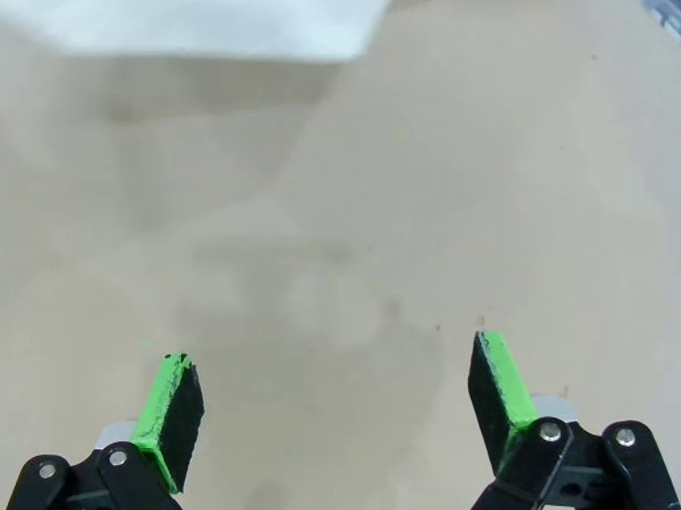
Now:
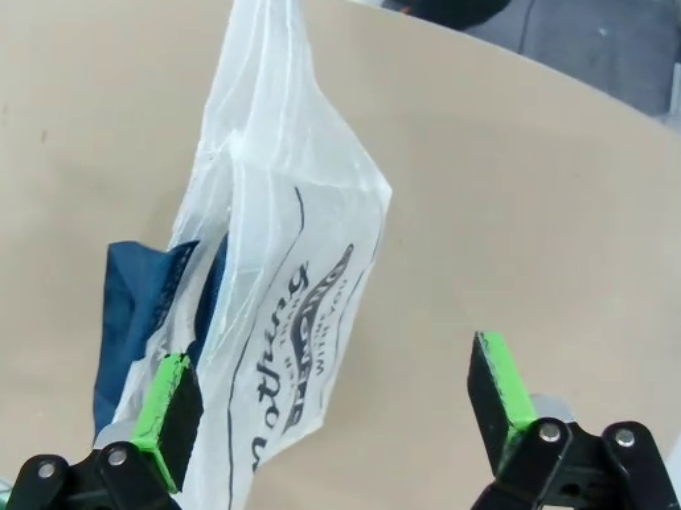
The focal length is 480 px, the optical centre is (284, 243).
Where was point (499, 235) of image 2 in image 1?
[487, 74]
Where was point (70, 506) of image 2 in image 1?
on the gripper
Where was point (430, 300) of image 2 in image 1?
[363, 117]
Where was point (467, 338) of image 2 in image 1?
[412, 206]
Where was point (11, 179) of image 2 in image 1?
out of view
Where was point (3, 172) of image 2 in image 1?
out of view
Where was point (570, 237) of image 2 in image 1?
[588, 128]
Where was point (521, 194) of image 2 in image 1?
[525, 41]
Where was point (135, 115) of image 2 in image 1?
out of view
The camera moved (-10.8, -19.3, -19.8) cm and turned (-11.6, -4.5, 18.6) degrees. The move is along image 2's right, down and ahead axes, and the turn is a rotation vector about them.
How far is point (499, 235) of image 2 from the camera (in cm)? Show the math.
Match in image 1: (487, 74)
Lens distortion: too large to triangulate
Depth by eye ≈ 43.4 cm
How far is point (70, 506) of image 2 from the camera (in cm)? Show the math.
Match in image 1: it moves with the camera, so can't triangulate
Depth by eye ≈ 8.3 cm
